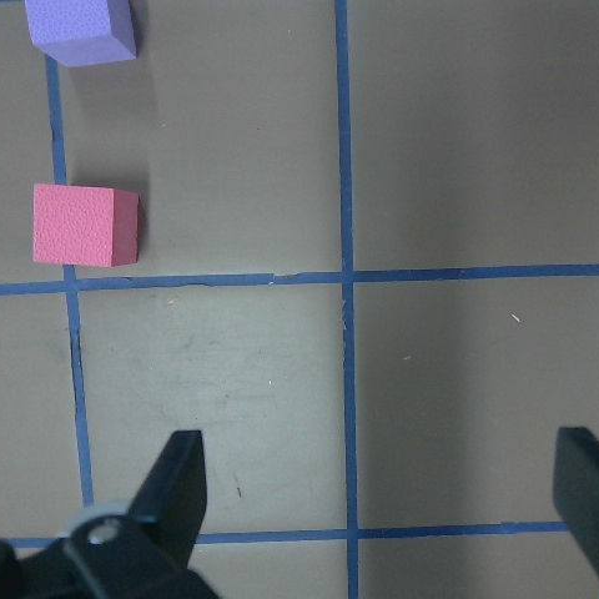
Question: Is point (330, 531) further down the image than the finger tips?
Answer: Yes.

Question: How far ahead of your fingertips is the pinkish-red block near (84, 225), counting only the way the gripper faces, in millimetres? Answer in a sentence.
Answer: The approach depth from the fingertips to the pinkish-red block near (84, 225) is about 289 mm.

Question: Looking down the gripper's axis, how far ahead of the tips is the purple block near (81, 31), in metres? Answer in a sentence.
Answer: Moving straight along its axis, the tool tip reaches the level of the purple block near (81, 31) after 0.296 m.

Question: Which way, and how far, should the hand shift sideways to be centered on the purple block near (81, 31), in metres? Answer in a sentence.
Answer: To line the gripper up with the purple block near (81, 31), it needs to move 0.202 m left.

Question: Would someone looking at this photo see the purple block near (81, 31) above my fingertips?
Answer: Yes.

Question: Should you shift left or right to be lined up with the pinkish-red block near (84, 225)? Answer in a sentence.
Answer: Aligning the TCP with the pinkish-red block near (84, 225) requires a shift to the left.

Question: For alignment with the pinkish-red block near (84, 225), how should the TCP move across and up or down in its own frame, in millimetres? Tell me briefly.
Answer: It's 209 mm left and 34 mm up.

